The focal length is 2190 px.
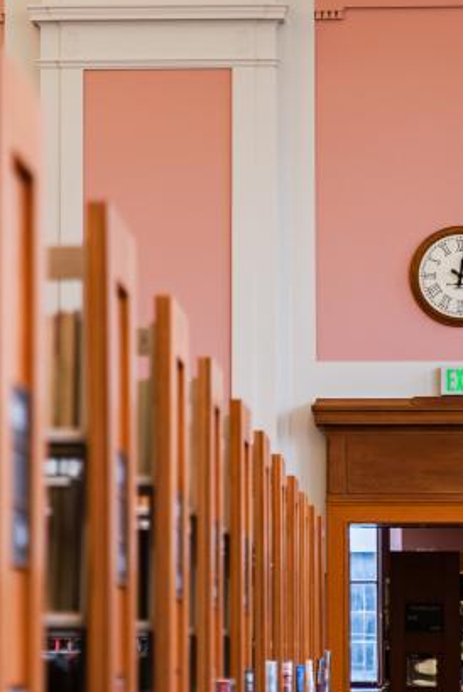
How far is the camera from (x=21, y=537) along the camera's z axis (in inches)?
136

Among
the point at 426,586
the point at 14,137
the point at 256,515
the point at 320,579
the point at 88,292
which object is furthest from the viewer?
the point at 426,586

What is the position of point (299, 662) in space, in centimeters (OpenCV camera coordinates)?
(31, 144, 1000)

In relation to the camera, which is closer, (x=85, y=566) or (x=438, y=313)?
(x=85, y=566)

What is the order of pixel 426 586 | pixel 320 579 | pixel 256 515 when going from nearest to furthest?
pixel 256 515, pixel 320 579, pixel 426 586

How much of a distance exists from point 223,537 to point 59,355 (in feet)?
7.90

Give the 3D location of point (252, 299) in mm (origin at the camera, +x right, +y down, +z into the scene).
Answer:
(133, -293, 13759)

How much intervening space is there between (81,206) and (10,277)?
1080 centimetres

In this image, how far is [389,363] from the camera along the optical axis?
13.8 m

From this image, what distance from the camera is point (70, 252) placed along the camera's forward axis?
4712 millimetres

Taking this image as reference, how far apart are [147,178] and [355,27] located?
1.66m

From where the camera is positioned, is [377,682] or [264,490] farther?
[377,682]

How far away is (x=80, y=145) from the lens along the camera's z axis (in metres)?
13.9

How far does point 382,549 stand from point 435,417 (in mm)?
1869

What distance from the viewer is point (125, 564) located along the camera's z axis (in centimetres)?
446

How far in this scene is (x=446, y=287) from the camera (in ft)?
45.2

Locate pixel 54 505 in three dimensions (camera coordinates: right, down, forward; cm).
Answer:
(-34, 31, 427)

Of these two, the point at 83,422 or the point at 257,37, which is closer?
the point at 83,422

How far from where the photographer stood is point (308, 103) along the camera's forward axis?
13952mm

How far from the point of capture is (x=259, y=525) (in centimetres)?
730

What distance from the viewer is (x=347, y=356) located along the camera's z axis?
543 inches

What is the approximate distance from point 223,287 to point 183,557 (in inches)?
336

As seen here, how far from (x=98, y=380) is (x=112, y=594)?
410mm
